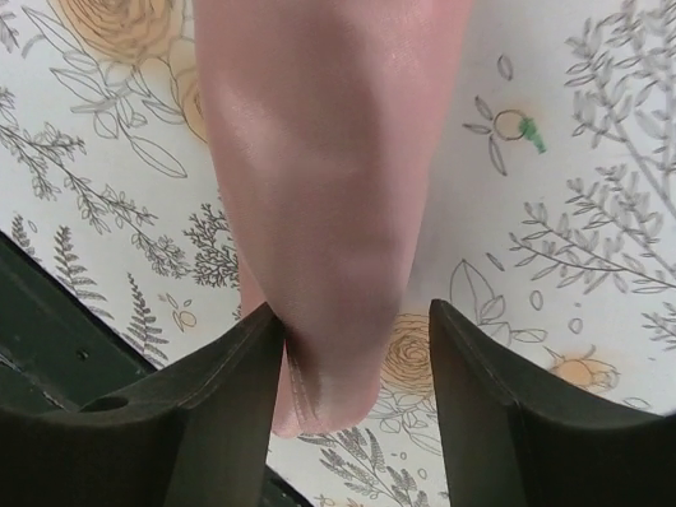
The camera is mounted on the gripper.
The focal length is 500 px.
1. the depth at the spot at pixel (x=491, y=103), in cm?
It's roughly 12.6 centimetres from the lens.
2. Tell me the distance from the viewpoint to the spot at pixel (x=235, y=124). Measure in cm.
10.7 centimetres from the camera.
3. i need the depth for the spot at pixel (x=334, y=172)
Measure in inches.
Around 4.3 inches.
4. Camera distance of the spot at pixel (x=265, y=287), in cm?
Close to 12.8 centimetres.
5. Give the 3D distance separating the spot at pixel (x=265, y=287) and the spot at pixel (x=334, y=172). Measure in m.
Roughly 0.037 metres.
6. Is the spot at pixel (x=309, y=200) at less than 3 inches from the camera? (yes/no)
no
